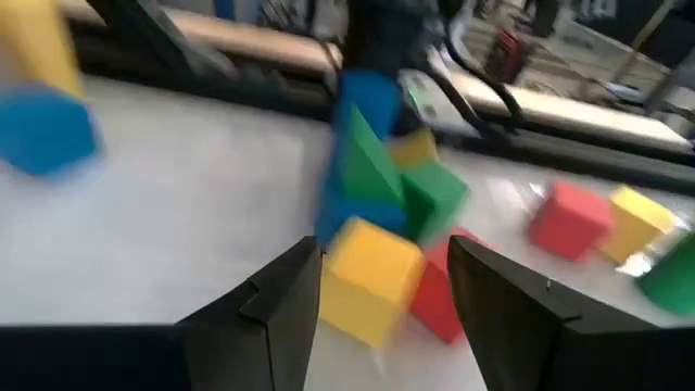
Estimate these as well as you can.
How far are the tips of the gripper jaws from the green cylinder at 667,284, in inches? 7.0 in from the fingertips.
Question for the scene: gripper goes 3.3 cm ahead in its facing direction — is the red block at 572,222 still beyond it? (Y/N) Y
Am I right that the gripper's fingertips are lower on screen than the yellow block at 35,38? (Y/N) Y.
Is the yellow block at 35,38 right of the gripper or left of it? The yellow block at 35,38? left.
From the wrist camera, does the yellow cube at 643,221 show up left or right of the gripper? Pretty sure it's right.
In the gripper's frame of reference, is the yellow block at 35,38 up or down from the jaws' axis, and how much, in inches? Go 2.7 in up.
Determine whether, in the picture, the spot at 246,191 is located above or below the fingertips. The spot at 246,191 appears above the fingertips in the picture.
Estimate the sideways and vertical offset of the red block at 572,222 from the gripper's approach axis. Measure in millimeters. Go 113 mm to the right and 25 mm down.
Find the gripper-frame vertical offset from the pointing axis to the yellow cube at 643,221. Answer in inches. It's 1.1 in down in the gripper's frame.
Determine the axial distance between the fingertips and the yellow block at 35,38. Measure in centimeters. The yellow block at 35,38: 9.5 cm.
